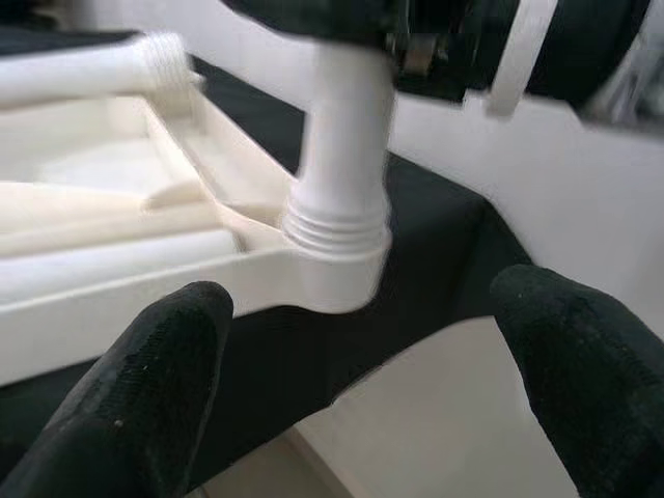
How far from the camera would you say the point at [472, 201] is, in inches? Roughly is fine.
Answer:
The point at [472, 201] sits about 15 in away.
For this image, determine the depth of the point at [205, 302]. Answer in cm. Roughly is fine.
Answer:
About 8 cm.
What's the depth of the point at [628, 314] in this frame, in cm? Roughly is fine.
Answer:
7 cm, roughly.
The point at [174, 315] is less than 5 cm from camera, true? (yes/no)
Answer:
no
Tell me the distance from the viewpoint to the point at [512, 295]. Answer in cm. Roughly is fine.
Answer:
The point at [512, 295] sits about 9 cm away.
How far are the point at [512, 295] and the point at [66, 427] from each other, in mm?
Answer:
85 mm
